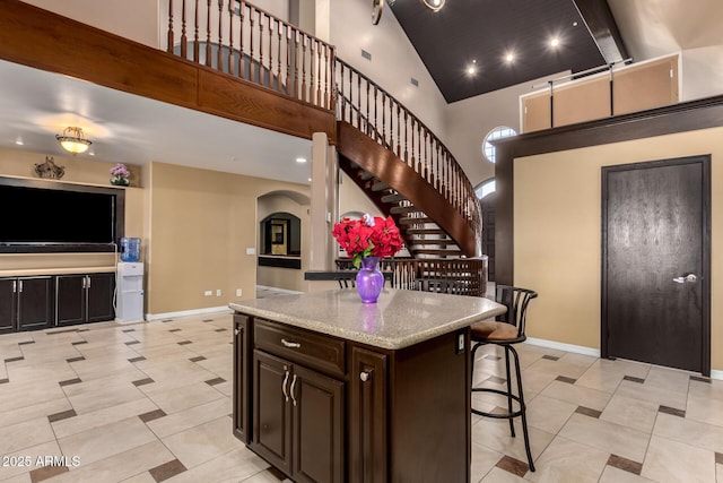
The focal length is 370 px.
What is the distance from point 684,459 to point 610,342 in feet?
6.67

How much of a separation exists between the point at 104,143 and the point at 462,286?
222 inches

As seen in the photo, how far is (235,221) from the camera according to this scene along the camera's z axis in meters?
7.12

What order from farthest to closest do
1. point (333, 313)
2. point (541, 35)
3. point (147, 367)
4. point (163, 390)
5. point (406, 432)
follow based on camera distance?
point (541, 35)
point (147, 367)
point (163, 390)
point (333, 313)
point (406, 432)

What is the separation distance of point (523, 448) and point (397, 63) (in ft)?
29.3

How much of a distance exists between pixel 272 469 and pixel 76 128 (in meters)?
4.52

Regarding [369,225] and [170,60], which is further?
[170,60]

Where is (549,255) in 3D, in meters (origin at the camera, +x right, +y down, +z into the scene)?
(2.26, 0.16, 4.42)

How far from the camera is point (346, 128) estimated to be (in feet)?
17.0

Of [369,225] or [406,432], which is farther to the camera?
[369,225]

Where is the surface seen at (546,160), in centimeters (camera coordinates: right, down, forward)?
(224, -98, 445)

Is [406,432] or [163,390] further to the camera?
[163,390]

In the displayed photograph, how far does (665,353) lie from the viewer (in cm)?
369

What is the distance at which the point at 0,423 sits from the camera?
259cm

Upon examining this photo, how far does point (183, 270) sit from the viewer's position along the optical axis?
6402 mm

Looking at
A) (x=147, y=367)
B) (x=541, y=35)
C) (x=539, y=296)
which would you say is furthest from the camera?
(x=541, y=35)

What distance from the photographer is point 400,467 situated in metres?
1.41

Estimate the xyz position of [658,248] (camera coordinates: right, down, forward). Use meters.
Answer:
(3.00, 0.07, 3.71)

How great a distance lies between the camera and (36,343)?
15.1 ft

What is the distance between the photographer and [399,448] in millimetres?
1408

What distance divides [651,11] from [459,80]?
607 cm

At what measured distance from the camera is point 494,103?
9633mm

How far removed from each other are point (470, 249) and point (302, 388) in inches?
220
